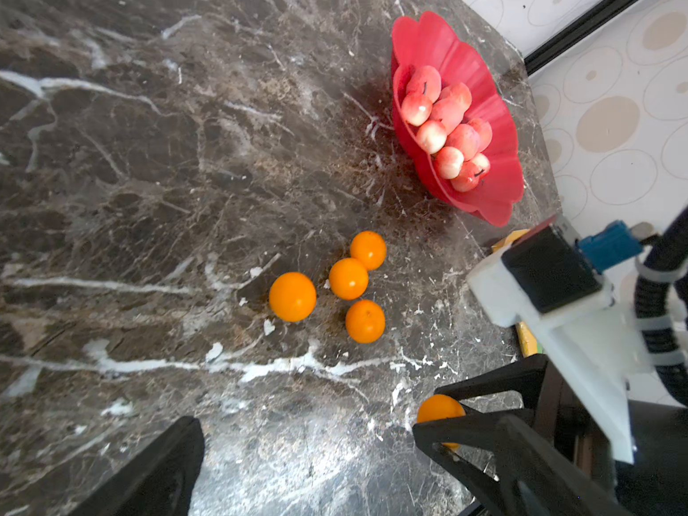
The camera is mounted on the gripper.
Which one, the marble or the red scalloped fruit bowl seen at [426, 44], is farther from the gripper's fingertips?
the red scalloped fruit bowl
is the small orange fruit seen at [293, 291] close enough for the fingertips if they can only reach 30 cm? Return a boolean.
true
